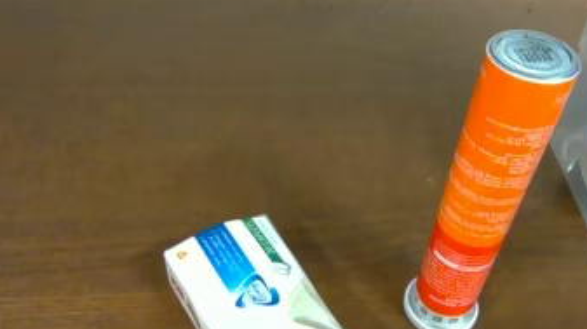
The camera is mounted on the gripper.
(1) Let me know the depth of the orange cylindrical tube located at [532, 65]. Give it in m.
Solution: It's roughly 0.160 meters from the lens.
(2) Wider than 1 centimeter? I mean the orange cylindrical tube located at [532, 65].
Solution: Yes
